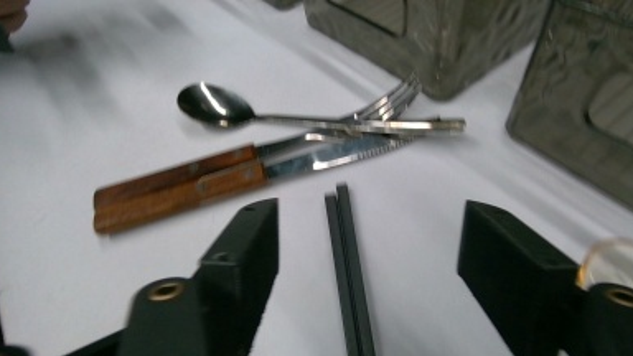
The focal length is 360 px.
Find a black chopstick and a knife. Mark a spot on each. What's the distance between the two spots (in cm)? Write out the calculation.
Black chopstick: pixel (338, 203), depth ~ 18.9 cm
Knife: pixel (149, 206), depth ~ 19.5 cm
Gap across the image ~ 10.4 cm
Depth gap = 19.5 - 18.9 = 0.6 cm
Straight-line distance = sqrt(gap across the image**2 + depth gap**2) = sqrt(10.4**2 + 0.6**2) = 10.4 cm
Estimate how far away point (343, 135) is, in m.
0.214
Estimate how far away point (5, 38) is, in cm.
22.4
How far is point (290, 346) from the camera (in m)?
0.154
